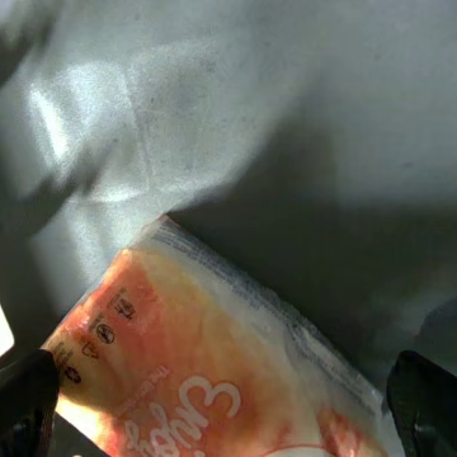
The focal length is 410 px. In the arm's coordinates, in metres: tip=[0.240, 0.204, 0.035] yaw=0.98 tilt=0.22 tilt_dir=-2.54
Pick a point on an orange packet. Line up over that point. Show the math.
Orange packet: pixel (192, 368)
Where the gripper would land: (217, 374)
Error right in the picture: about -0.004 m
Error up in the picture: about 0.007 m
Picture right, in the arm's axes = (cos(yaw), sin(yaw)) = (cos(0.98), sin(0.98)) = (0.557, 0.830)
Picture up, in the arm's axes = (-sin(yaw), cos(yaw)) = (-0.830, 0.557)
Move = error right * picture right + error up * picture up = -0.004 * (0.557, 0.830) + 0.007 * (-0.830, 0.557) = (-0.008, 0.001) m
Target = tip + move = (0.240, 0.204) + (-0.008, 0.001) = (0.232, 0.205) m
Length of the move = sqrt((-0.008)^2 + 0.001^2) = 0.008 m
Lined up before the move (within 0.02 m)? 0.008 < 0.02, so yes
